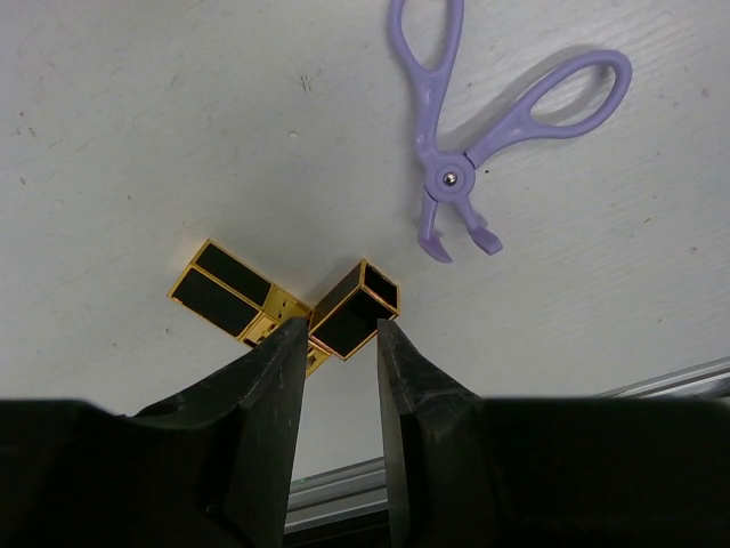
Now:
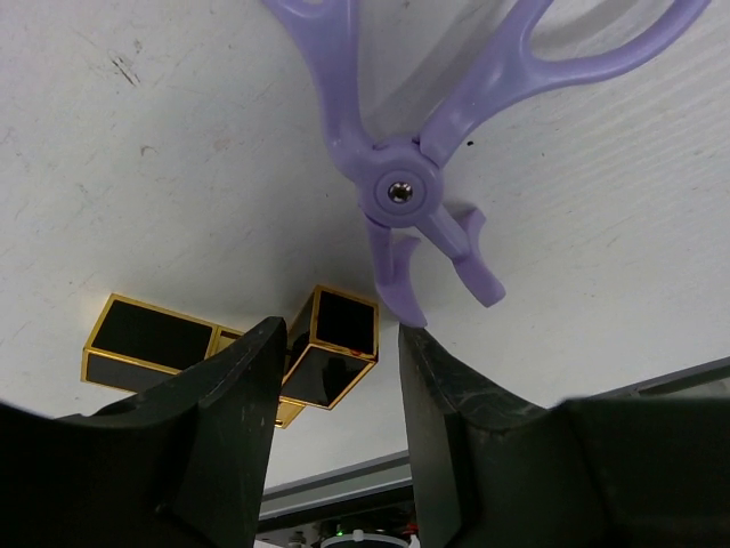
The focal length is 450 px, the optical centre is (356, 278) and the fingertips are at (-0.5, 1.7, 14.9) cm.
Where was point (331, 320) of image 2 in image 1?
[371, 280]
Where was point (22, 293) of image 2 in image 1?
[138, 226]
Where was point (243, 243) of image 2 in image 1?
[325, 214]
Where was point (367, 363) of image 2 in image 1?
[391, 315]
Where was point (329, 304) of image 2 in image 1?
[369, 271]
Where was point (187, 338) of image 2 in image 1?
[254, 286]
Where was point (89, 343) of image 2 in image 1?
[182, 276]
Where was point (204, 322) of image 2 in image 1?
[266, 279]
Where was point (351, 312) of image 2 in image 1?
[382, 282]
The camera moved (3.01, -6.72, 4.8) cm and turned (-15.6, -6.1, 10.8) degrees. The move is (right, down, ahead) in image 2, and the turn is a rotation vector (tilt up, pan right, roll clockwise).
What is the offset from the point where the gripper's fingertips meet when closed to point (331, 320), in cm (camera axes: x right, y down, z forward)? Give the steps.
In image 1: (371, 280)
Lens distortion: small
With the camera's turn undone = (371, 280) rotated by (15.6, 6.1, -10.8) degrees = (409, 147)
Parallax in y = 147 − 320 = -173 px
Pixels from centre = 147 − 278 = -131 px
Depth = (focal length × move down − pixels from centre × move ahead) ÷ parallax = (450 × (-6.72) − (-131) × 4.8) ÷ (-173) = (-3024 − (-628.8)) ÷ (-173) = -2395.2 ÷ (-173) = 13.8 cm
Right of the camera = (x − centre x) × depth ÷ focal length = (331 − 356) × 13.8 ÷ 450 = -0.8 cm
Down from the camera = (y − centre y) × depth ÷ focal length = (320 − 278) × 13.8 ÷ 450 = 1.3 cm
From the fingertips = (right, down, depth) − fingertips = (-0.8, 1.3, 13.8) − (-0.5, 1.7, 14.9) = (-0.3, -0.4, -1.1) cm
Between the fingers? maybe
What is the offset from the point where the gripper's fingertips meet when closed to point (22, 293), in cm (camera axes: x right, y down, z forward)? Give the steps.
In image 1: (138, 226)
Lens distortion: small
With the camera's turn undone = (138, 226) rotated by (15.6, 6.1, -10.8) degrees = (166, 140)
Parallax in y = 140 − 293 = -153 px
Pixels from centre = 140 − 278 = -138 px
Depth = (focal length × move down − pixels from centre × move ahead) ÷ parallax = (450 × (-6.72) − (-138) × 4.8) ÷ (-153) = (-3024 − (-662.4)) ÷ (-153) = -2361.6 ÷ (-153) = 15.4 cm
Right of the camera ≈ -11.6 cm
Down from the camera ≈ 0.5 cm
From the fingertips = (right, down, depth) − fingertips = (-11.6, 0.5, 15.4) − (-0.5, 1.7, 14.9) = (-11.1, -1.2, 0.5) cm
Between the fingers? no
